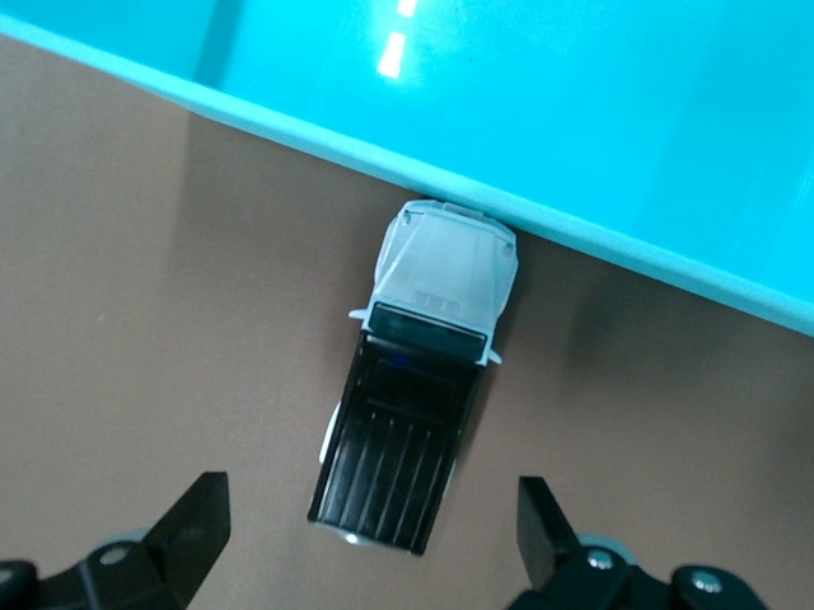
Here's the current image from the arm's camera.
If I want the fingers aimed exactly at the white jeep toy at pixel (420, 407), how do I shift them without going forward, in m?
=> Right by 0.014 meters, then up by 0.025 meters.
How far must you still advance to be level with the white jeep toy at pixel (420, 407), in m?
=> 0.007 meters.
